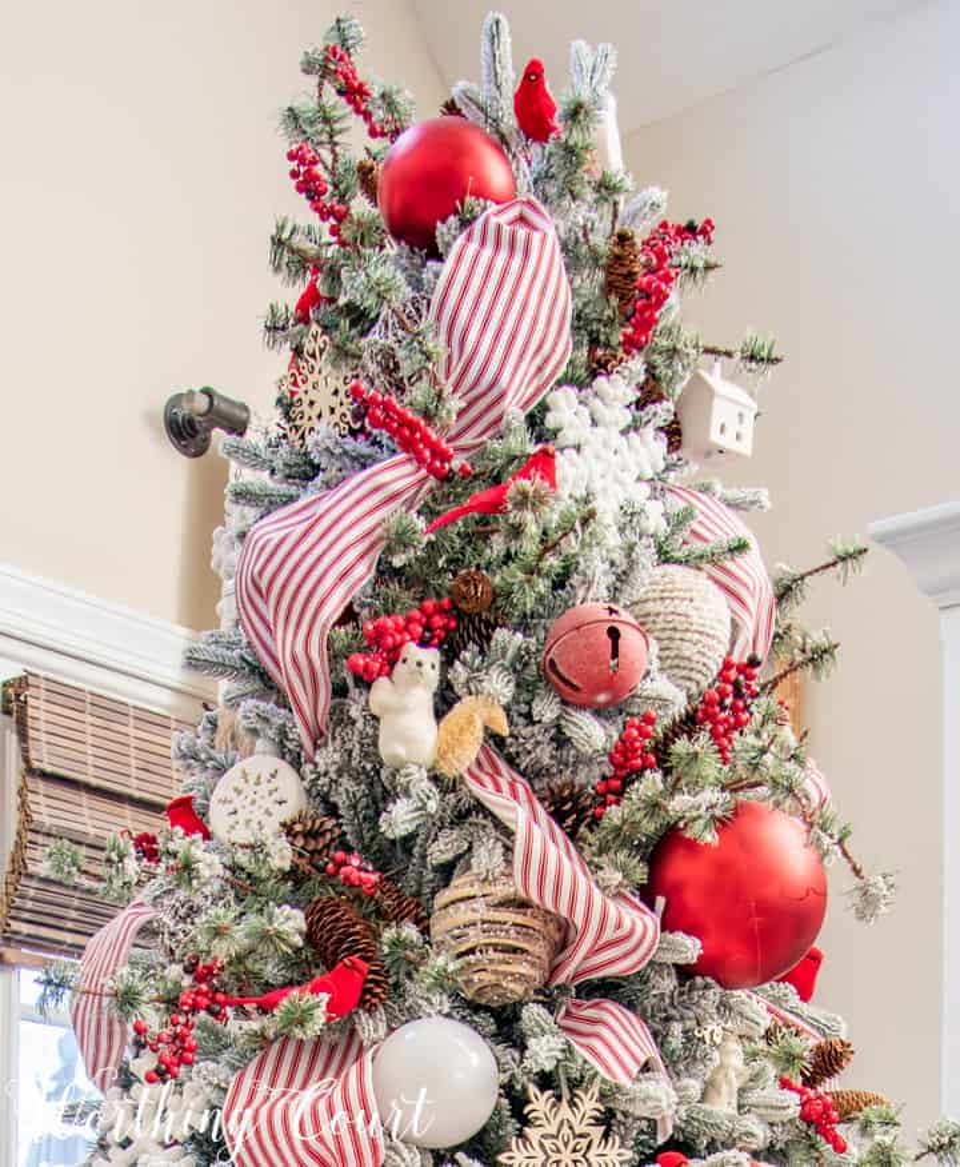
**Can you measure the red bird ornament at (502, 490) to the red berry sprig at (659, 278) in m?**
0.30 m.

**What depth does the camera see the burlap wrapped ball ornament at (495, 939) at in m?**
2.15 m.

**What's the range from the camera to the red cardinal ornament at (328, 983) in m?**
2.14 m.

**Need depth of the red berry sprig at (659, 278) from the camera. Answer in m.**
2.43 m.

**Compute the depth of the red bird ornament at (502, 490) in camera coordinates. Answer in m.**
2.27 m.

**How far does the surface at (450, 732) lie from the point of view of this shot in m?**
2.21 m.

